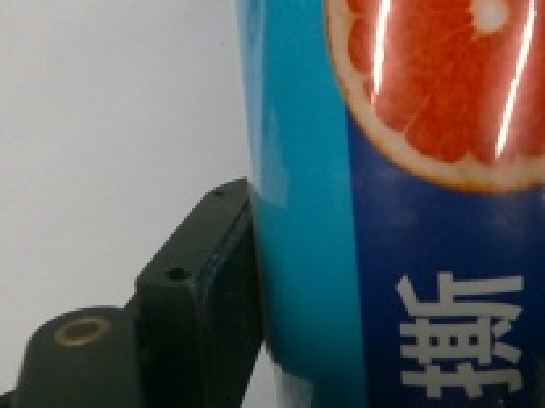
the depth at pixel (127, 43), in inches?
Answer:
approximately 7.3 inches
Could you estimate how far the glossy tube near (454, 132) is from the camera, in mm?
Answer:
approximately 59 millimetres
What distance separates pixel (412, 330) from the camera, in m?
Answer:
approximately 0.066 metres
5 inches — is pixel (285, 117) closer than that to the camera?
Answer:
yes
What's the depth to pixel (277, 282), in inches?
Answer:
approximately 3.0 inches
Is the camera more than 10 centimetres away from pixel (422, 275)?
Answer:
no
